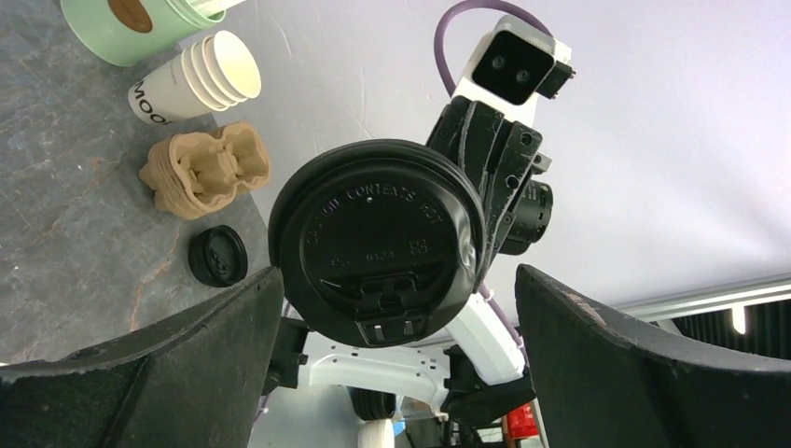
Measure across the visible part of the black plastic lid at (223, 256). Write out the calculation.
Real span ≈ 8.6 cm
Edges: (191, 267), (245, 249)
Span in pixels = √((245 − 191)² + (267 − 249)²) = 57 px
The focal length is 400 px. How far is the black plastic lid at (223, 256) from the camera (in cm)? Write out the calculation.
Depth = focal length × real span ÷ span in pixels = 400 × 8.6 ÷ 57 = 60.4 cm
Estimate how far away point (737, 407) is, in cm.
5.1
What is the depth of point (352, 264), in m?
0.16
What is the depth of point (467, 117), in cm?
24.5
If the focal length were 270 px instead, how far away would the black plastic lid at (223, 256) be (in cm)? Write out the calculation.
Depth = focal length × real span ÷ span in pixels = 270 × 8.6 ÷ 57 = 40.7 cm
